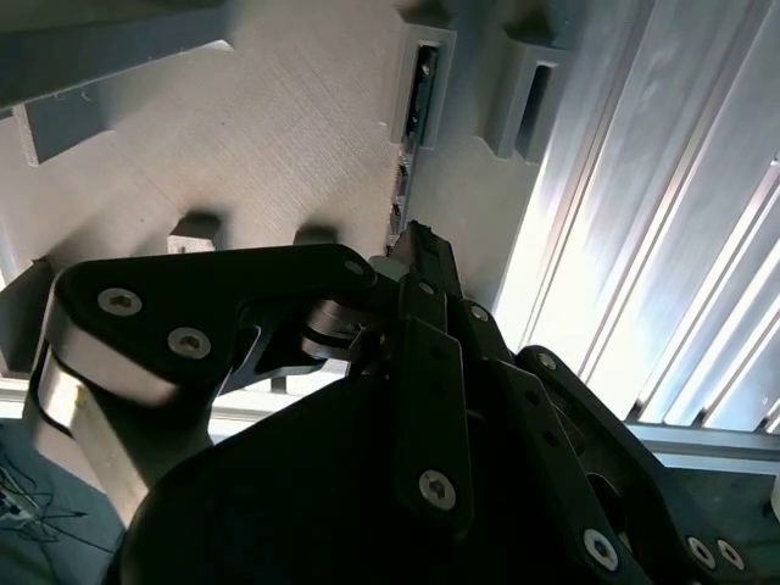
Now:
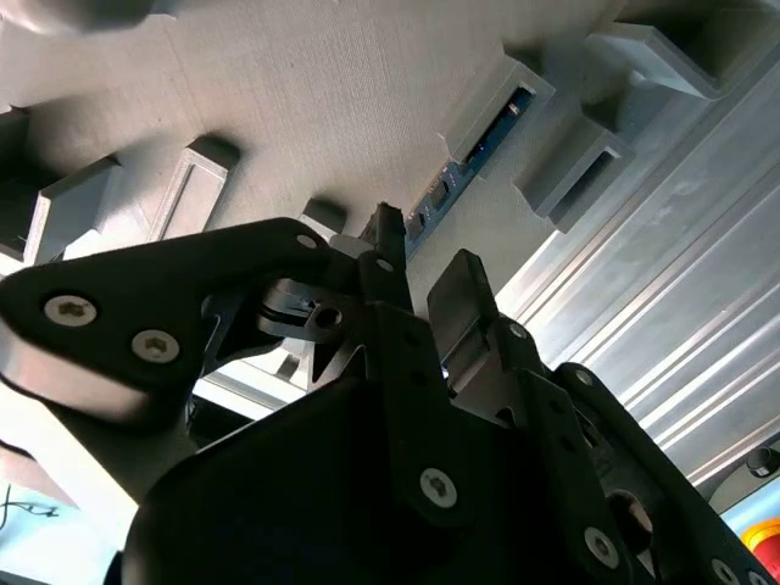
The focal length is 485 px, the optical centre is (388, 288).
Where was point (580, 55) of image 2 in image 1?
out of view
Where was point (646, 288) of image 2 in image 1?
[672, 177]
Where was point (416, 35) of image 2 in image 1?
[315, 44]
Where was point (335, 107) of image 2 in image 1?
[277, 142]
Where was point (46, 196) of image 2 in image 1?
hidden
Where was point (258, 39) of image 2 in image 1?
[185, 115]
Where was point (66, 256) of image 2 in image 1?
hidden
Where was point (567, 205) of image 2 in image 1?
[528, 135]
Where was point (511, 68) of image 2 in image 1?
[405, 33]
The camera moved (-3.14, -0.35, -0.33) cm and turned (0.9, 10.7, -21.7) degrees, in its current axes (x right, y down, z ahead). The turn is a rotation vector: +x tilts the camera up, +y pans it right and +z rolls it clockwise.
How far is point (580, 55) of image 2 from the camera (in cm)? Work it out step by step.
Same point in image 1: out of view, so can't triangulate
Depth: about 16.2 cm
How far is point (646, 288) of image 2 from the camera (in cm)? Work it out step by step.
Same point in image 1: (672, 177)
Lens distortion: small
Corrected for the turn = (672, 177) rotated by (-0.9, -10.7, 21.7) degrees = (579, 281)
Disparity in x = 579 - 646 = -67 px
Pixels from centre = 579 - 388 = 191 px
Depth = (focal length * move right - pixels from centre * move ahead) / disparity = (485 * (-3.14) - 191 * (-0.33)) / (-67) = (-1522.9 - (-63.03)) / (-67) = -1459.87 / (-67) = 21.8 cm
